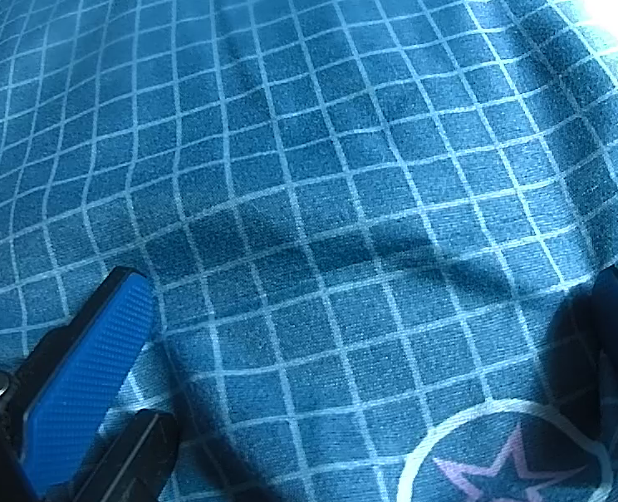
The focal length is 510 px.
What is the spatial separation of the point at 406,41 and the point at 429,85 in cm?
1.8

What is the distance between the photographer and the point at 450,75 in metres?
0.133

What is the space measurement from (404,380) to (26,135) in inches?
5.39

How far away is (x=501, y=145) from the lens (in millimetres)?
122

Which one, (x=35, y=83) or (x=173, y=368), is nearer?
(x=173, y=368)

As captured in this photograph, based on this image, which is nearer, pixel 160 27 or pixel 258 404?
pixel 258 404

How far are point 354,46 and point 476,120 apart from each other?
4.4 cm

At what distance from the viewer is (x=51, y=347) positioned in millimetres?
87

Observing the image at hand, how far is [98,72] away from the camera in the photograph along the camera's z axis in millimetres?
157

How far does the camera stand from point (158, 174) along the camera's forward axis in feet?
0.435

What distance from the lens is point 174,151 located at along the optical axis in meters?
0.135

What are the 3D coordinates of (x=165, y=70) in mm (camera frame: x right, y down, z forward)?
(-46, -55, 151)

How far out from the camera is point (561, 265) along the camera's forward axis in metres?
0.109

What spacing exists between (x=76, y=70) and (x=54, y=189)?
0.051m

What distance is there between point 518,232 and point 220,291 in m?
0.070

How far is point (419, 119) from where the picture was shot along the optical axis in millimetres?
128

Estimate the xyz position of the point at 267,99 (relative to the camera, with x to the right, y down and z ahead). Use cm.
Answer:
(-1.2, -4.2, 13.8)

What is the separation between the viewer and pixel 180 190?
129 mm

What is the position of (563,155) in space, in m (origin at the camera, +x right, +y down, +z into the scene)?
(0.065, -0.022, 0.118)

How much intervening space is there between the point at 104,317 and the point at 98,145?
0.216ft
